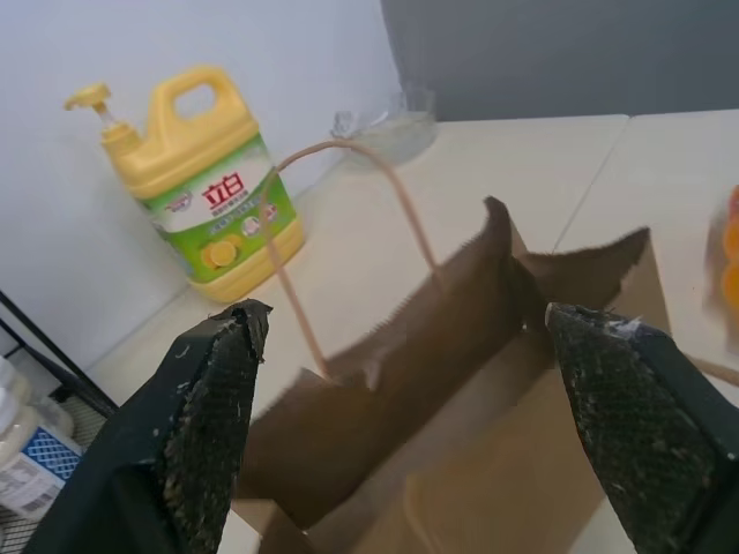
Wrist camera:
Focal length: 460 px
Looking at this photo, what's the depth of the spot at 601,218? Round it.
0.42 m

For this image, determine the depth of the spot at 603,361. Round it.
0.08 m

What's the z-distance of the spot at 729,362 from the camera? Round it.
0.27 m

